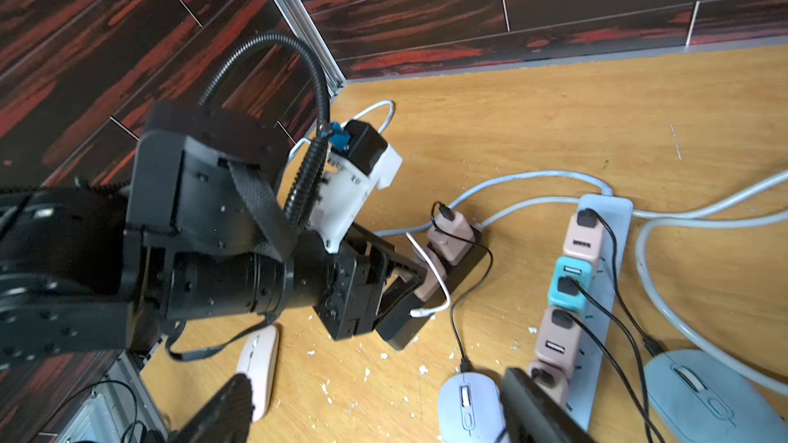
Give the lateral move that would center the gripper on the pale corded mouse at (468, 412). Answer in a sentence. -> Centering the tool tip on the pale corded mouse at (468, 412) calls for a sideways translation of 7.9 cm right.
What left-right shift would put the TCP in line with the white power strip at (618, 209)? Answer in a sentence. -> The left/right gap between the gripper fingers and the white power strip at (618, 209) measures 23.8 cm right.
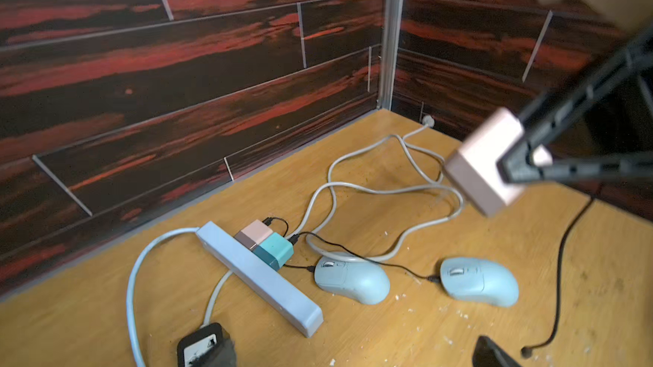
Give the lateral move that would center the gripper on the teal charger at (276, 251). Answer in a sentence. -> Centering the tool tip on the teal charger at (276, 251) calls for a sideways translation of 10.2 cm left.
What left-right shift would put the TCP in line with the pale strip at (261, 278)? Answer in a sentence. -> The left/right gap between the gripper fingers and the pale strip at (261, 278) measures 11.2 cm left.
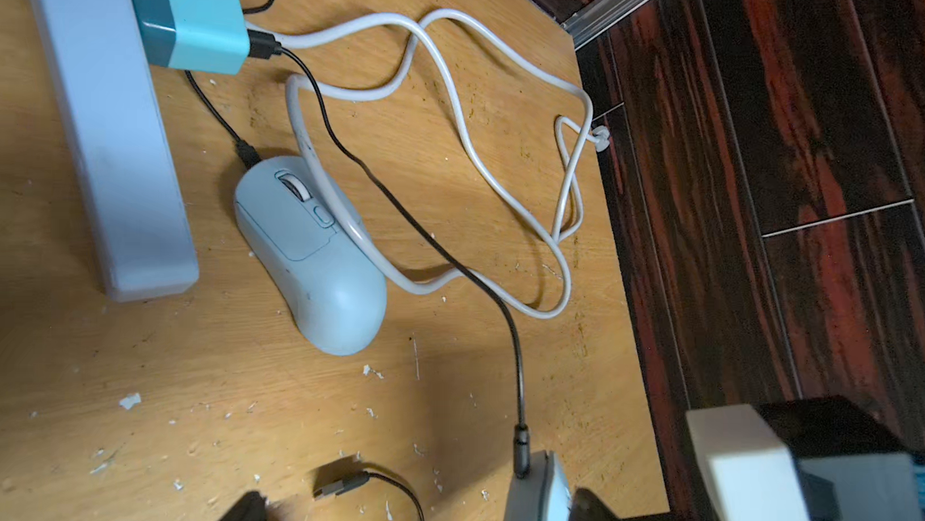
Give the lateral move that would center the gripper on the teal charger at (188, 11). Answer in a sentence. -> Centering the tool tip on the teal charger at (188, 11) calls for a sideways translation of 9.9 cm left.
